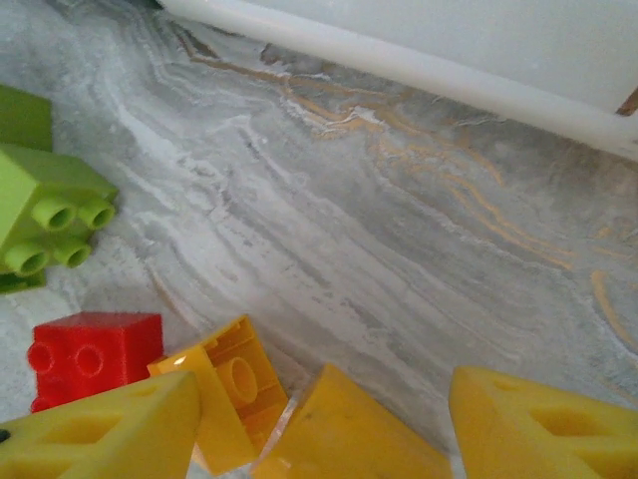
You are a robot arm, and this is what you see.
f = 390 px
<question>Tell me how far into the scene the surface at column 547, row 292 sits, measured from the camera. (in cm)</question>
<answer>10.9 centimeters.</answer>
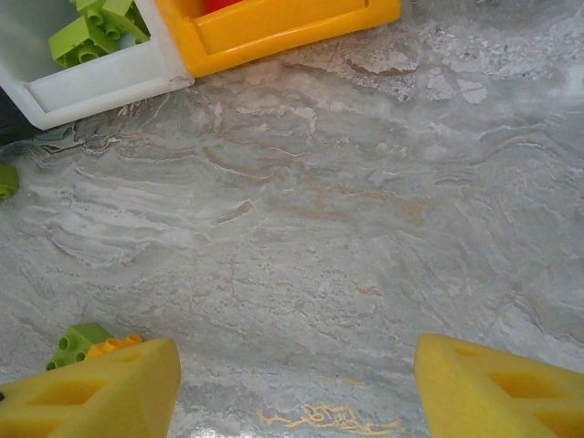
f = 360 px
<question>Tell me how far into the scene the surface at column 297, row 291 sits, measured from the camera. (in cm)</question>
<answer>19.8 centimeters.</answer>
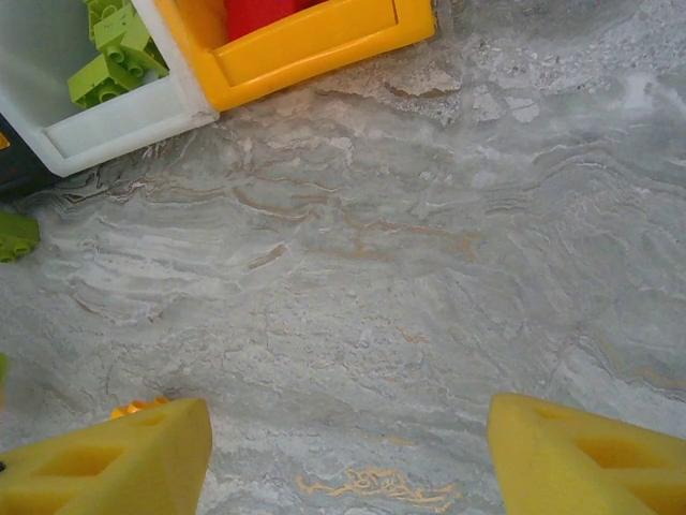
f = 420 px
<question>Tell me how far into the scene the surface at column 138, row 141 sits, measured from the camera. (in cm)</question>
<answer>23.7 centimeters.</answer>
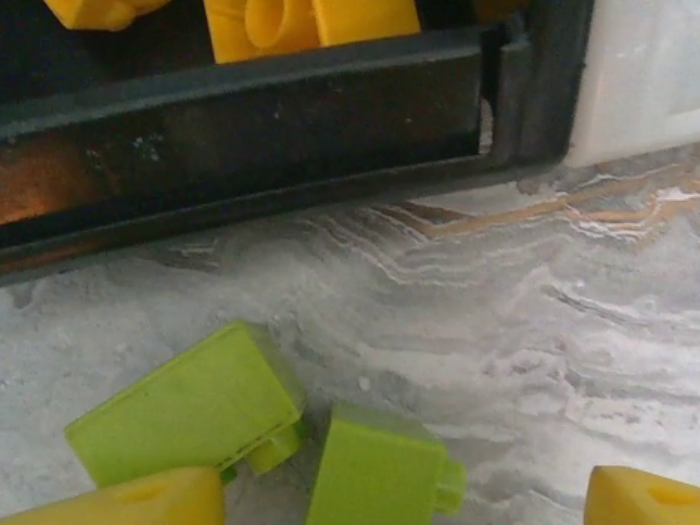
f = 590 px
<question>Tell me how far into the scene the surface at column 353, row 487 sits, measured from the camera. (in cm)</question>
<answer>9.2 centimeters.</answer>
